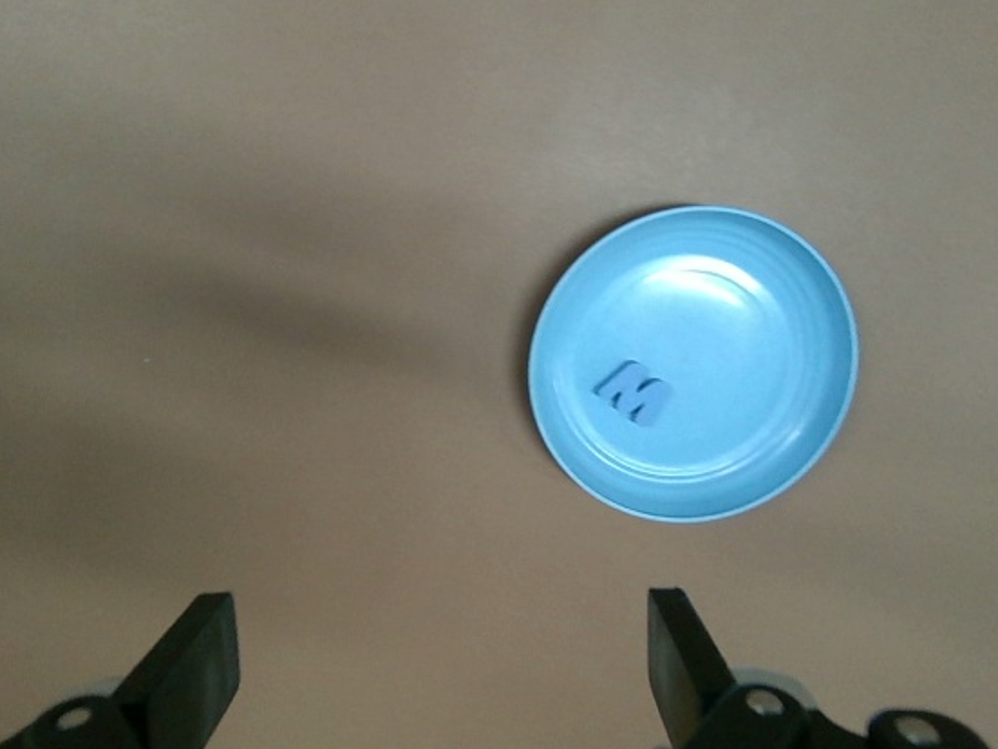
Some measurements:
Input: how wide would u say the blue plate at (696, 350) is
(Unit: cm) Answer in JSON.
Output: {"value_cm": 19.5}
